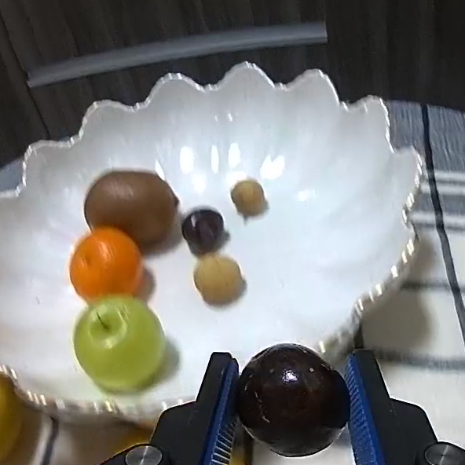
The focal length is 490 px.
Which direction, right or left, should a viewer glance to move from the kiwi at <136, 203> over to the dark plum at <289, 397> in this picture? right
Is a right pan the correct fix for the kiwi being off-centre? no
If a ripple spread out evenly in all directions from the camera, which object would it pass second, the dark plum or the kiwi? the kiwi
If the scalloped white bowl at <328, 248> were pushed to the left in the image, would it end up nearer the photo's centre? yes
